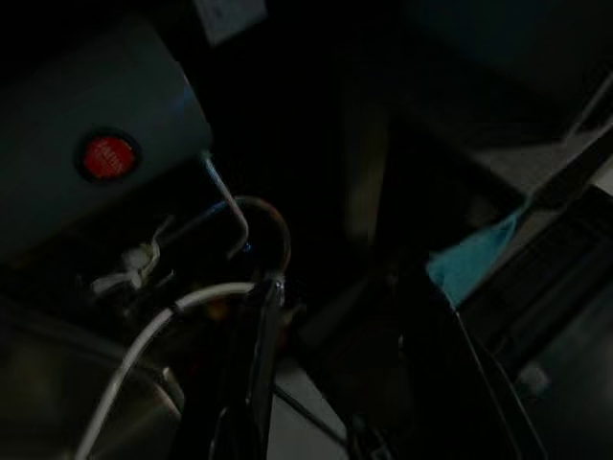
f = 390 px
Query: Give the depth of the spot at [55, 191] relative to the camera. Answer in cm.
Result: 28.2 centimetres or so.
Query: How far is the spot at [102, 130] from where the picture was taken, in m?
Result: About 0.280 metres from the camera.
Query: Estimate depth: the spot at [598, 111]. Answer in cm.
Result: Approximately 45.1 centimetres.
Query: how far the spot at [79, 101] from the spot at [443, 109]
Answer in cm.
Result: I get 42.6 centimetres.
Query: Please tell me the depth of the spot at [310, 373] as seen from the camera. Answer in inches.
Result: The camera is 36.7 inches from the spot at [310, 373].
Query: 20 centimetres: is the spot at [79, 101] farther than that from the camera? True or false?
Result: True.
